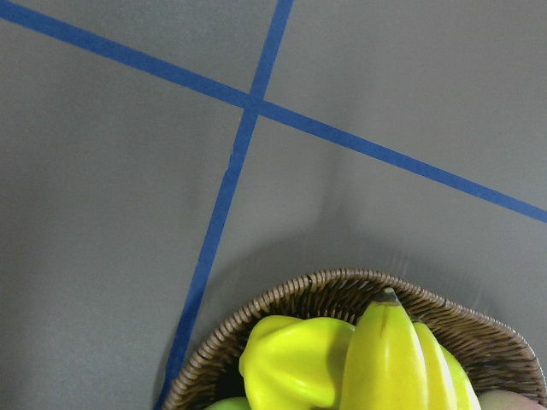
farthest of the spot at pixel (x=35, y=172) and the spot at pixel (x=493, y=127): The spot at pixel (x=493, y=127).
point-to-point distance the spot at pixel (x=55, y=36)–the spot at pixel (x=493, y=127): 0.320 meters.
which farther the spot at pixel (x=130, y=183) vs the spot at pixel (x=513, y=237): The spot at pixel (x=513, y=237).
